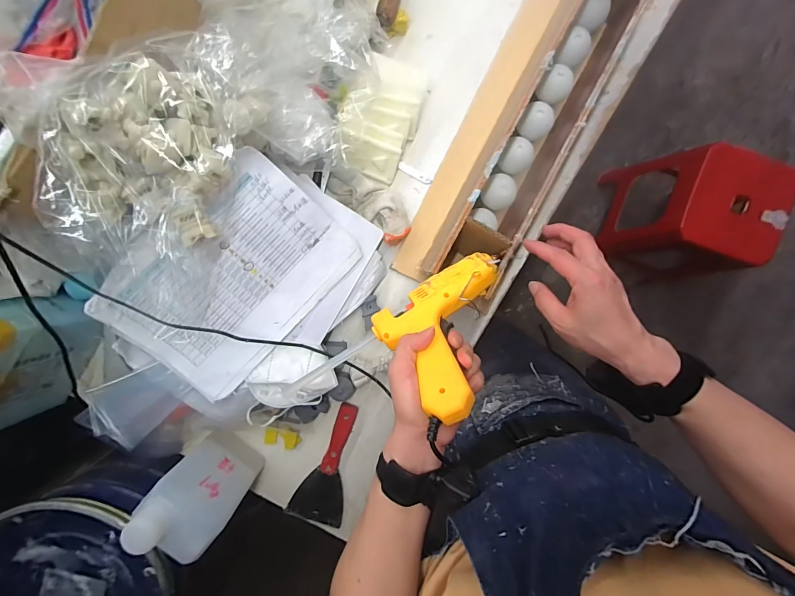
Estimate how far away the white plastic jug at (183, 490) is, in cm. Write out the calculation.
Opposite edges: (232, 433), (133, 555)
Physical size ≈ 22.3 cm
Apparent size = √((232 − 133)² + (555 − 433)²) = 157 px
Focal length ≈ 350 px
Depth = focal length × physical size / apparent size = 350 × 22.3 / 157 = 49.7 cm
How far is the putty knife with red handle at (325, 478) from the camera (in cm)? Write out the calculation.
Opposite edges: (344, 402), (312, 521)
Physical size ≈ 20.7 cm
Apparent size = √((344 − 312)² + (521 − 402)²) = 123 px
Depth = focal length × physical size / apparent size = 350 × 20.7 / 123 = 58.9 cm
